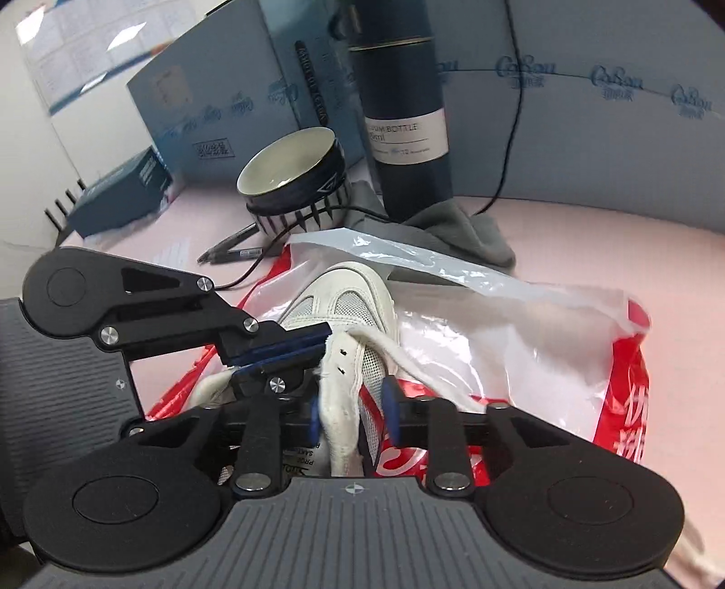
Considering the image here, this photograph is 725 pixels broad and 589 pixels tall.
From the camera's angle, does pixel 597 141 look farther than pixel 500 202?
No

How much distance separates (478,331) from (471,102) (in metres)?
0.21

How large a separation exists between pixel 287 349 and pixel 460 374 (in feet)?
0.37

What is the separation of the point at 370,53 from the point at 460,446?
0.24 metres

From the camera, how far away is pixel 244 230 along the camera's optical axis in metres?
0.39

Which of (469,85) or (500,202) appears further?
(500,202)

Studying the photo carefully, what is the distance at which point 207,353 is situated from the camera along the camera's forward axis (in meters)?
0.26

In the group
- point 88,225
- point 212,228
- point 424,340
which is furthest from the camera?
point 88,225

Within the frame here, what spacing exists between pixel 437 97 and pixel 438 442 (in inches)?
9.46

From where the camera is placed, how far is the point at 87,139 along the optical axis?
1337mm

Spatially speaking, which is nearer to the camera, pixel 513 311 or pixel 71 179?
pixel 513 311

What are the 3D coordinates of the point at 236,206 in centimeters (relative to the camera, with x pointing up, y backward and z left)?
(14.1, -46.9, 16.9)

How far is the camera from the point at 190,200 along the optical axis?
556mm

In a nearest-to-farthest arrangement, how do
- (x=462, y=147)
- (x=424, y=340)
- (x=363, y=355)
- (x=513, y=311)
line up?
(x=363, y=355) → (x=513, y=311) → (x=424, y=340) → (x=462, y=147)

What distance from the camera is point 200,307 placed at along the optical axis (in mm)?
139

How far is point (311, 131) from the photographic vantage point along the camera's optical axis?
0.34 metres

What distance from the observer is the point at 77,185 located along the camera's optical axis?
1334mm

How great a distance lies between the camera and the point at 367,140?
1.073 feet

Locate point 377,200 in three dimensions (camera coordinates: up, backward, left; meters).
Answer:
(0.095, -0.309, -0.025)

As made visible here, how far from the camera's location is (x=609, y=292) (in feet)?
0.60

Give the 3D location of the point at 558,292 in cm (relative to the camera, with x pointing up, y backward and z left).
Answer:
(0.6, -19.7, -14.0)

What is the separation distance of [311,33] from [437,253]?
1.068ft

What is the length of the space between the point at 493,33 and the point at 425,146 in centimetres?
12.9
